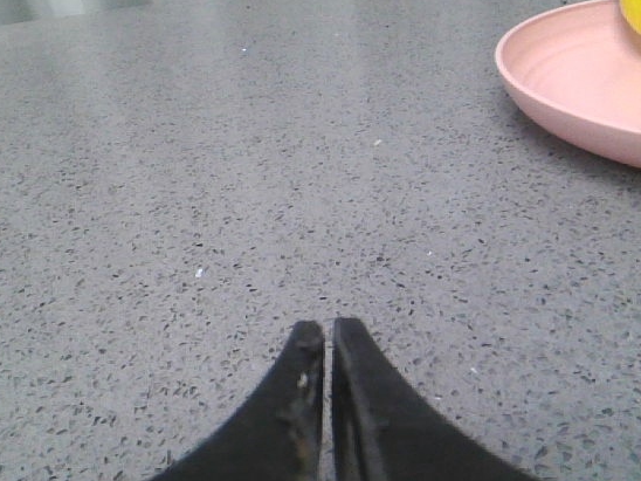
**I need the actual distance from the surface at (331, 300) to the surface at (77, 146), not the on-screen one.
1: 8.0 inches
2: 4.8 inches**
1

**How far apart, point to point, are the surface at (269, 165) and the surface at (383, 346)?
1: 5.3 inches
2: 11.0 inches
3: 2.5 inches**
1

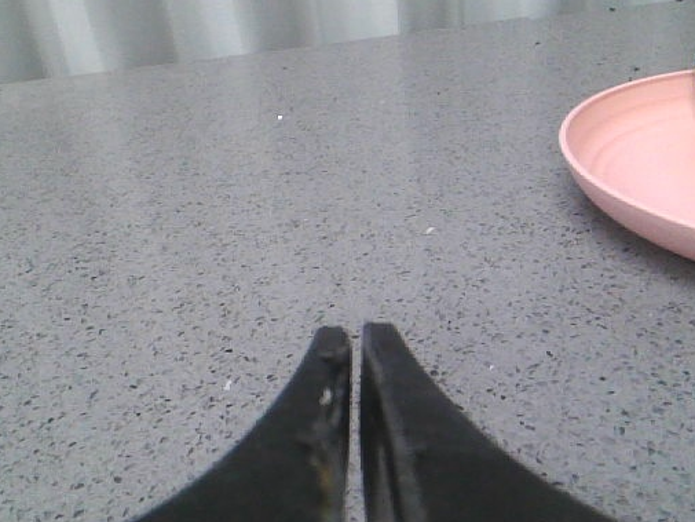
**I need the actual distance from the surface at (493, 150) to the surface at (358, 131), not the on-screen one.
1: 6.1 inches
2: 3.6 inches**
2

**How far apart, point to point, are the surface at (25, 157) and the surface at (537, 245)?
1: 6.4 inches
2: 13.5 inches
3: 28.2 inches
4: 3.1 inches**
2

